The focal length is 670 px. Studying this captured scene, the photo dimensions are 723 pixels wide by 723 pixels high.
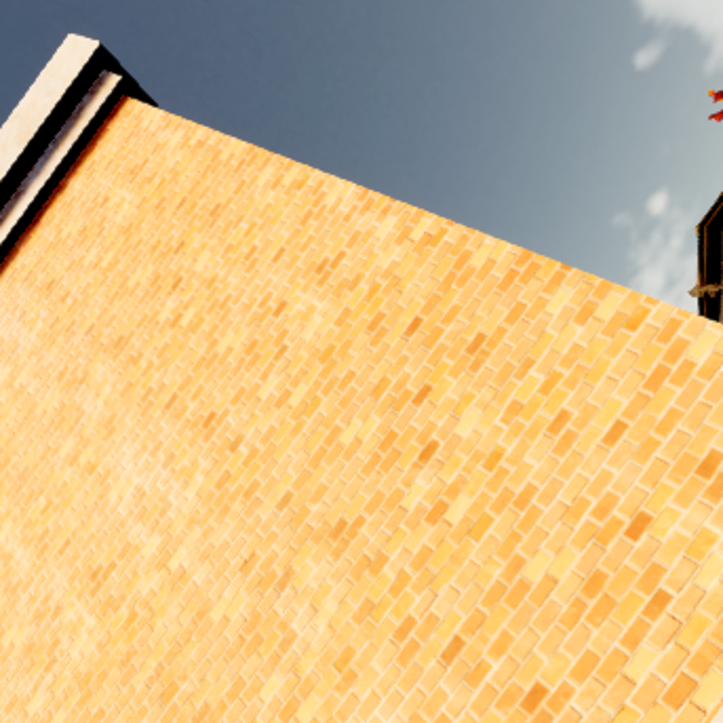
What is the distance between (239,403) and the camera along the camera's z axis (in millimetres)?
3941

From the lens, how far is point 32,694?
3.65m

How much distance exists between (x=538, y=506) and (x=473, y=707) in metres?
0.88

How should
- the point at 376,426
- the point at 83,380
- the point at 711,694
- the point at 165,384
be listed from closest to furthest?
the point at 711,694
the point at 376,426
the point at 165,384
the point at 83,380

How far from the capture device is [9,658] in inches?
151

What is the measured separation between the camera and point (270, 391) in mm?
3881

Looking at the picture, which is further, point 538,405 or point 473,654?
point 538,405

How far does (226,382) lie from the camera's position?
406cm

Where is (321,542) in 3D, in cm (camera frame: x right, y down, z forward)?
(-21, 92, 332)

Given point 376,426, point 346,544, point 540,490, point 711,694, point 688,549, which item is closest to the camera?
point 711,694

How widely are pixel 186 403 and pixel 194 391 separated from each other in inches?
3.7

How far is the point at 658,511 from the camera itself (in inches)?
110

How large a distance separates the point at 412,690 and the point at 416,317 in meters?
1.85

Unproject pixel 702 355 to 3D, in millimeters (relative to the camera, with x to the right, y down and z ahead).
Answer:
(1400, -12, 2992)

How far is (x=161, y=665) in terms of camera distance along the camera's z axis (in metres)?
3.39

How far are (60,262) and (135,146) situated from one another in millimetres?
1146

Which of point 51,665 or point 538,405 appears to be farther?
point 51,665

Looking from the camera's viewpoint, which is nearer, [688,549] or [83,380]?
[688,549]

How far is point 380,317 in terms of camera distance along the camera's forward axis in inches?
149

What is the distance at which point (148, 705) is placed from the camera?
3.32m

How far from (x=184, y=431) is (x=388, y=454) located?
4.54 ft

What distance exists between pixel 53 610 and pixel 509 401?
2966 millimetres

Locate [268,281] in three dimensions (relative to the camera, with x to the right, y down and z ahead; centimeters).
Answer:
(-60, -49, 427)
